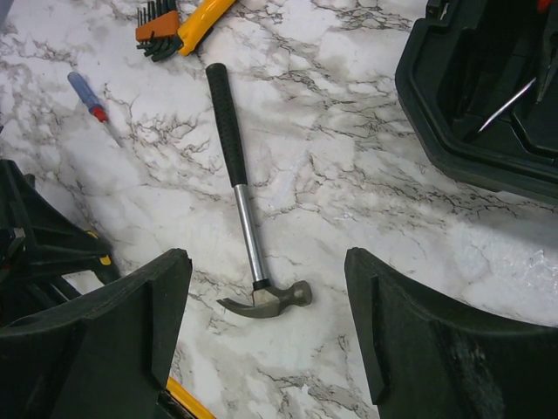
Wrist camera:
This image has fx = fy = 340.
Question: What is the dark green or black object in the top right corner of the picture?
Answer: It is an open plastic case or toolbox with something inside it.

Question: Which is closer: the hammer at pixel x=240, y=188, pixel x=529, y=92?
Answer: pixel x=529, y=92

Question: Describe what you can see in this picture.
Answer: A claw hammer lies on a white marble-patterned surface between two dark gripper fingers, with a small screwdriver, a dark open case and some other tools around the edges.

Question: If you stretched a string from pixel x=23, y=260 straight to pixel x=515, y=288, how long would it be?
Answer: 38.2 cm

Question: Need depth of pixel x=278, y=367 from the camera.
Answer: 28.9 cm

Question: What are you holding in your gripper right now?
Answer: Nothing.

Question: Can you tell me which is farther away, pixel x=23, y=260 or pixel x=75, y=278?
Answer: pixel x=75, y=278

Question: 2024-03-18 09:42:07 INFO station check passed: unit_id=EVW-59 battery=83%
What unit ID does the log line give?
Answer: EVW-59

